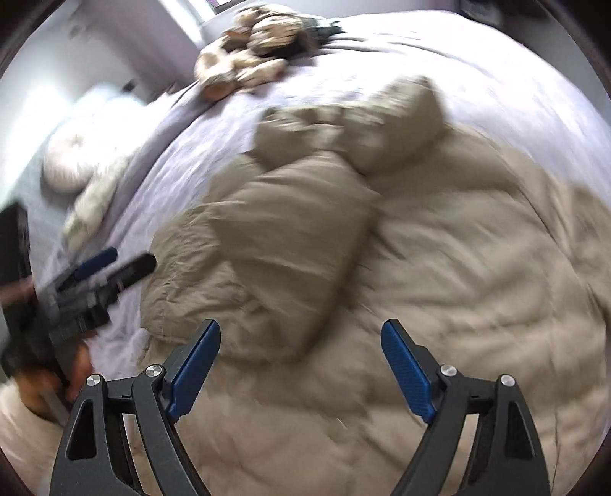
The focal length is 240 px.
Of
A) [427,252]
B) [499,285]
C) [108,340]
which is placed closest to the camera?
[499,285]

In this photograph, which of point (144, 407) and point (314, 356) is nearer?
point (144, 407)

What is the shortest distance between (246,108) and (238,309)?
485mm

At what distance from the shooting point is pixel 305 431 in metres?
0.14

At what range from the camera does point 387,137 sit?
0.21 metres

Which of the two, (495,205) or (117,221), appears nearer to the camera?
(495,205)

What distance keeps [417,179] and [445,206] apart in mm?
43

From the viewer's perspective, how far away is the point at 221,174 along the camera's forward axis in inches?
11.54

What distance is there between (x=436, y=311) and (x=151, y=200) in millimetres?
588

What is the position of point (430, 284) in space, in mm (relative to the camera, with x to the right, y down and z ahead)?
(109, 20, 172)

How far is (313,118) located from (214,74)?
533mm

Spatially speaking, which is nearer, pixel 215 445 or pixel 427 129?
pixel 215 445

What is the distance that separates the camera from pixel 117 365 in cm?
30.1

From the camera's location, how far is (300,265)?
182mm

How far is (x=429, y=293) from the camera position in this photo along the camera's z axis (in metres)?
0.17

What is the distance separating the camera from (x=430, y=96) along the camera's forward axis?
186mm

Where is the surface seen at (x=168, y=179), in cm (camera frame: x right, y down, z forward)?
(-31.1, -19.2, 47.6)

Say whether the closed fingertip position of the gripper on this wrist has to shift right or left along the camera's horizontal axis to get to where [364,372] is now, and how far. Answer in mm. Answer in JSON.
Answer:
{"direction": "right", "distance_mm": 48}

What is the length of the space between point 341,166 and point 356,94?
0.26 meters

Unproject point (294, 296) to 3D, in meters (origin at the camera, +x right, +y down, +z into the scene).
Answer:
(-0.003, 0.029, 0.184)

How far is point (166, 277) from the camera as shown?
0.27 meters

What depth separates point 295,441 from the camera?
140mm

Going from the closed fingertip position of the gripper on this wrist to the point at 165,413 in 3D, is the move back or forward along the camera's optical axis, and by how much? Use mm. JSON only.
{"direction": "back", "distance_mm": 77}

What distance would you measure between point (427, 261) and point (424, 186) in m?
0.08

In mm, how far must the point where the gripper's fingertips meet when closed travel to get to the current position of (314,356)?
64

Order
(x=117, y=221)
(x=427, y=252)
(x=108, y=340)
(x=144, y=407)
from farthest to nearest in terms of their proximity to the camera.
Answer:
(x=117, y=221) → (x=108, y=340) → (x=427, y=252) → (x=144, y=407)

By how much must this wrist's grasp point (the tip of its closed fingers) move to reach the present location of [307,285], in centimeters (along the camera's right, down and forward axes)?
(0.5, -1.6, 5.3)
